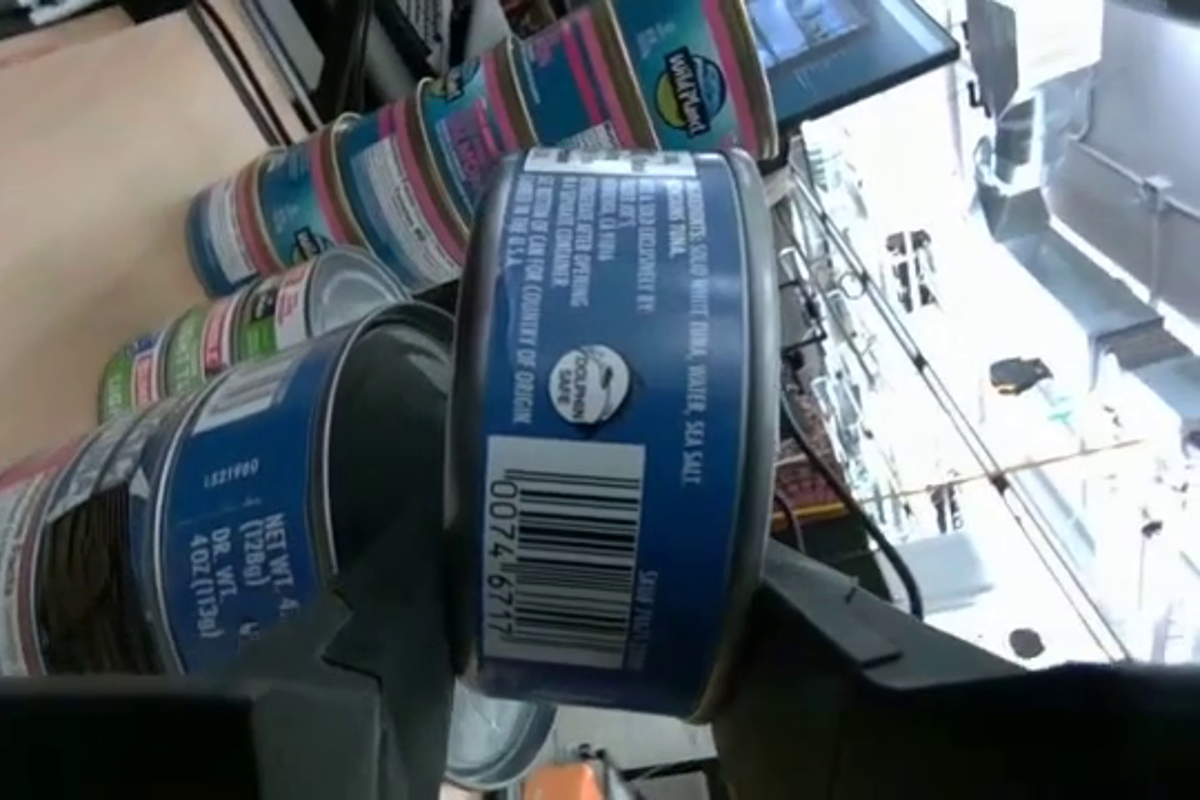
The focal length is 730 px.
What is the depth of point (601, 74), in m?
0.259
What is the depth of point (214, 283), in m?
0.315
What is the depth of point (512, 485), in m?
0.078
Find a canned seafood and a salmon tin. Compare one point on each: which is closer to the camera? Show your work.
Canned seafood: pixel (298, 303), depth ≈ 22.7 cm
Salmon tin: pixel (472, 101), depth ≈ 27.4 cm
Depths: 22.7 < 27.4
Answer: canned seafood
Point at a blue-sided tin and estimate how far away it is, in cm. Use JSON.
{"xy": [245, 485], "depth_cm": 10.2}
